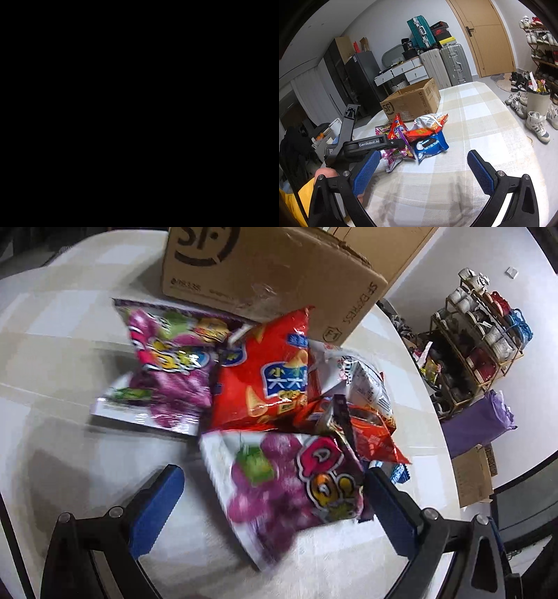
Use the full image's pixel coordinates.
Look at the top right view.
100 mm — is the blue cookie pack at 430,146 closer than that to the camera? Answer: Nope.
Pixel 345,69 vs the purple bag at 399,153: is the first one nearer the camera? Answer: Nope.
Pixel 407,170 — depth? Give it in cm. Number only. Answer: 23.8
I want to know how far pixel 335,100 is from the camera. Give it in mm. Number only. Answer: 2549
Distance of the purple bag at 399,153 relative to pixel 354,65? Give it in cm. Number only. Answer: 246.7
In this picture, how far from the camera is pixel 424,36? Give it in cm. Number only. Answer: 136.7
